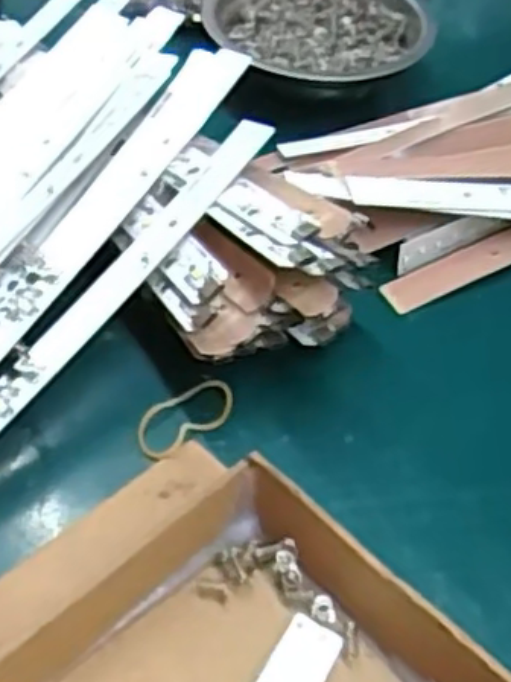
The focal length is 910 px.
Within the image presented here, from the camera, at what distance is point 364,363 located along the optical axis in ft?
1.249

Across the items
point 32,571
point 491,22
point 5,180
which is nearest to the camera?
point 32,571

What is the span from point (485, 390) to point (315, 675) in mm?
142

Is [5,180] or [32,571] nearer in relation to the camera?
[32,571]

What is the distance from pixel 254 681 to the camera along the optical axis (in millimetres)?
283

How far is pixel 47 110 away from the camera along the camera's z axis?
408 mm

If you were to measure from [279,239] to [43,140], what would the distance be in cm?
12.6

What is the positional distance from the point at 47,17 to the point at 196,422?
251 millimetres

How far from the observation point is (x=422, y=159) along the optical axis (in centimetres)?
42.4

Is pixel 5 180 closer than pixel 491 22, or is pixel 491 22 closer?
pixel 5 180

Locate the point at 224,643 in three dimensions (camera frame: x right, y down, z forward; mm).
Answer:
(-10, 94, 295)

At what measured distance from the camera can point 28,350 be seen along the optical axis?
0.330m

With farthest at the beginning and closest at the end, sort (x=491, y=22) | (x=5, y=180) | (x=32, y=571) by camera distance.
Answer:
(x=491, y=22), (x=5, y=180), (x=32, y=571)

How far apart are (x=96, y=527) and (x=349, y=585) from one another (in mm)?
89

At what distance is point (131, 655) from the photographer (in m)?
0.292

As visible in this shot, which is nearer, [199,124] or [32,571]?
[32,571]

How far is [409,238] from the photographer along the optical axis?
410mm

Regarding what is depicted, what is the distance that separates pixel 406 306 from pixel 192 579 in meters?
0.157

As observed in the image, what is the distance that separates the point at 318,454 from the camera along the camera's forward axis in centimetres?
34.7

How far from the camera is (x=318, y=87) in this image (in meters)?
0.473

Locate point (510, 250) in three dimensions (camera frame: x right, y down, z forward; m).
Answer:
(0.117, -0.042, 0.419)

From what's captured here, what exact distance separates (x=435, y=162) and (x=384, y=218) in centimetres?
4.5

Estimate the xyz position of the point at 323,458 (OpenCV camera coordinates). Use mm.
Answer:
(25, 43, 346)
